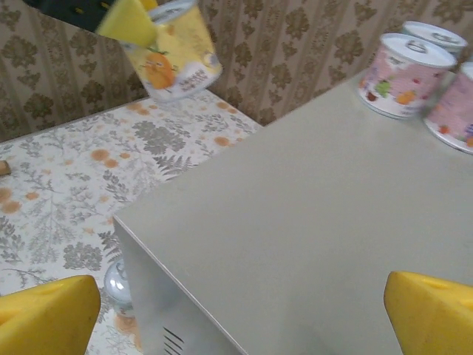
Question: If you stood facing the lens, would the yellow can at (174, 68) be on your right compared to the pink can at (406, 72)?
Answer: Yes

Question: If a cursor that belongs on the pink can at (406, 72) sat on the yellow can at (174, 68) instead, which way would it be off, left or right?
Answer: Left

